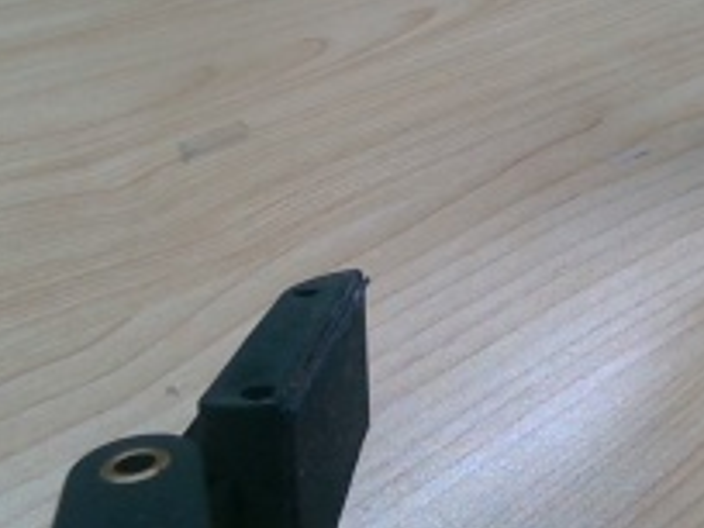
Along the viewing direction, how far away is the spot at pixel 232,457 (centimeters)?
About 7.3 cm from the camera.
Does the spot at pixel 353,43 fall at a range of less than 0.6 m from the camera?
yes
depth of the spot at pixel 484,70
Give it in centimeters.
The spot at pixel 484,70 sits about 26.4 cm away.
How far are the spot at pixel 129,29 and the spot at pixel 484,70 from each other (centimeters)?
Roughly 12.7 cm.
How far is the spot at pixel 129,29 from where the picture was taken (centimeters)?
Its depth is about 28.5 cm.
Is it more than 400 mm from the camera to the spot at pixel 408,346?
no
